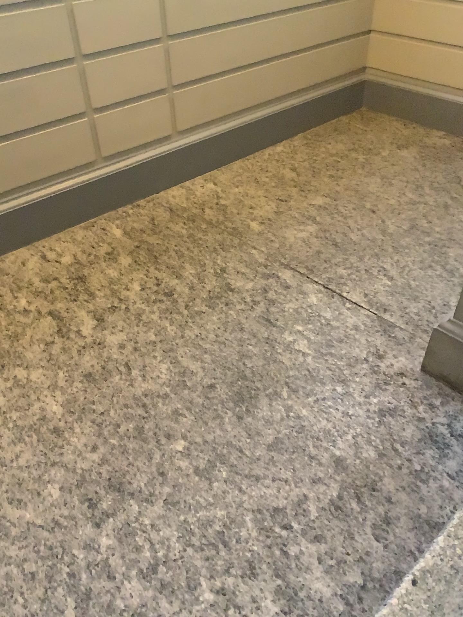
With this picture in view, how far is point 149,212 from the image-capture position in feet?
11.2

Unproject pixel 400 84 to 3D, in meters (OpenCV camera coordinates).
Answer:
(1.48, -1.90, 4.46)

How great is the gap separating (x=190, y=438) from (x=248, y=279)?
1.07 metres

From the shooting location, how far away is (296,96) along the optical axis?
13.8 feet

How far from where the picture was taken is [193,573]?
161 centimetres

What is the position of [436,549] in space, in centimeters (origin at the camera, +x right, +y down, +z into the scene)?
(60, 72, 150)

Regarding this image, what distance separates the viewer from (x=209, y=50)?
11.4ft

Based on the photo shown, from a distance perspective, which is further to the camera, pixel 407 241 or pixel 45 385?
pixel 407 241

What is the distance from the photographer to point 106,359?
2367 millimetres

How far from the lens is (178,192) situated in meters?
3.63

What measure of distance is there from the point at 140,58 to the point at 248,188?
1100 mm

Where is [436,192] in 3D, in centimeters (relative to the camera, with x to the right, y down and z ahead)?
(142, -75, 354)

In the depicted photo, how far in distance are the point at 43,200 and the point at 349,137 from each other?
2.60 m

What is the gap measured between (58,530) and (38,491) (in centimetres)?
18

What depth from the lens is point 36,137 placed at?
291 centimetres

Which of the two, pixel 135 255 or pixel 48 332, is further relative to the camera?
pixel 135 255

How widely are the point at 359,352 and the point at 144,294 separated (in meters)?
1.15

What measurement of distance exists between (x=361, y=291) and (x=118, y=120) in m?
1.85

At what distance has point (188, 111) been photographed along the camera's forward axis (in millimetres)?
3574

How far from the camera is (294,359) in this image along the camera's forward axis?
234 cm

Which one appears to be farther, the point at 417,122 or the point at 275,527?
the point at 417,122

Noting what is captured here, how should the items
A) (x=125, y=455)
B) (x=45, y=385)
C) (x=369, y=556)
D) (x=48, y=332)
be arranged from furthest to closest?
(x=48, y=332)
(x=45, y=385)
(x=125, y=455)
(x=369, y=556)

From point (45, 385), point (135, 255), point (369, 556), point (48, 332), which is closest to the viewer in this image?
point (369, 556)
